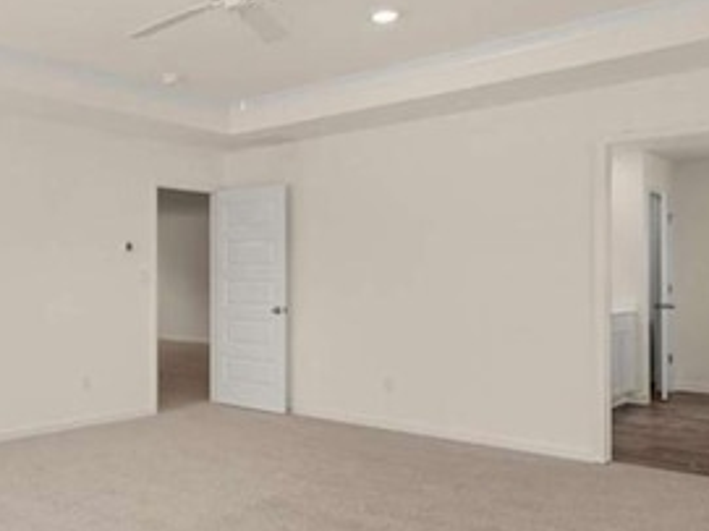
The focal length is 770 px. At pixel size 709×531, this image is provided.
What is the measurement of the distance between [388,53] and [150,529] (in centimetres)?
337

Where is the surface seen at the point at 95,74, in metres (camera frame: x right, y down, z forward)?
(-1.84, -1.36, 5.28)

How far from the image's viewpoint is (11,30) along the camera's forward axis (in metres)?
4.25

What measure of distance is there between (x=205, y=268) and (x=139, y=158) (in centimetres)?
695

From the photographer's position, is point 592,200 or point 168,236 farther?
point 168,236

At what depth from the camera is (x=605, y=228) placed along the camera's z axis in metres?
5.67

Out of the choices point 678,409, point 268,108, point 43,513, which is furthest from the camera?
point 678,409

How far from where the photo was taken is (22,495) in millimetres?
4010

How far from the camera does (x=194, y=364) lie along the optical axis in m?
10.1

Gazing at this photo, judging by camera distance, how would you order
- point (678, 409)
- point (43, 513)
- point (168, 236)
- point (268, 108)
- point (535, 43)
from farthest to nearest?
1. point (168, 236)
2. point (678, 409)
3. point (268, 108)
4. point (535, 43)
5. point (43, 513)

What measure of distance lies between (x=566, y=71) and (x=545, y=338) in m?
1.83

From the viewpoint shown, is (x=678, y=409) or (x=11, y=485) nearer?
(x=11, y=485)

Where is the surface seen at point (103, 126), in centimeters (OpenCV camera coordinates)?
(-203, -113, 601)

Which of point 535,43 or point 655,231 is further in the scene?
point 655,231

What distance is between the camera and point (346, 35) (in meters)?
4.83

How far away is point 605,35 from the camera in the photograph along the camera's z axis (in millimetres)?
4906

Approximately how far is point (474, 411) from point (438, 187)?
1.73 m

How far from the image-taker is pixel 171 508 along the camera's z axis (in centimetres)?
396

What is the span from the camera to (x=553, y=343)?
229 inches

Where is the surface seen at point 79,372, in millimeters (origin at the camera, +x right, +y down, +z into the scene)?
(-2243, 878, 5999)

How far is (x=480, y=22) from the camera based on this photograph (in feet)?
15.6

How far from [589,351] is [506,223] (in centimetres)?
106

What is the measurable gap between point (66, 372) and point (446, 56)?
12.0 feet
